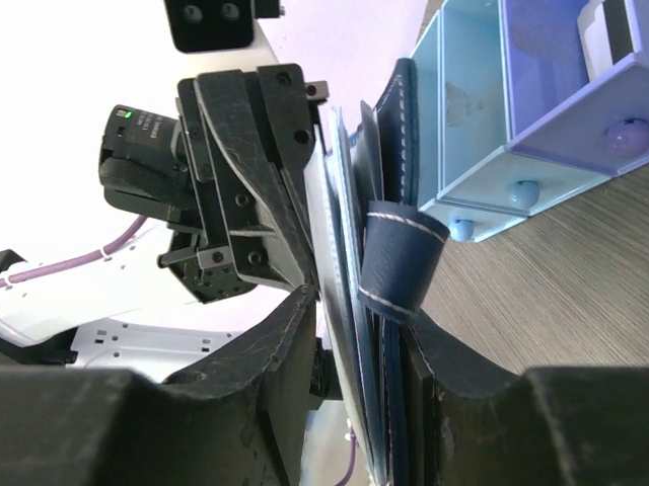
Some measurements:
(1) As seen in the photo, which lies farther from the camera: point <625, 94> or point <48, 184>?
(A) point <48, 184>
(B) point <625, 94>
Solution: A
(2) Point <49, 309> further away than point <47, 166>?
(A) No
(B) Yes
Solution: A
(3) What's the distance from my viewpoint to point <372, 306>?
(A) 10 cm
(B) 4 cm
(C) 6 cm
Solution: A
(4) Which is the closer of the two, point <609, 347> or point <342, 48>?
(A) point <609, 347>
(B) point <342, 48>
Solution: A
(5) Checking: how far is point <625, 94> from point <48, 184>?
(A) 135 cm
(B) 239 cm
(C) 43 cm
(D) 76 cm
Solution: D
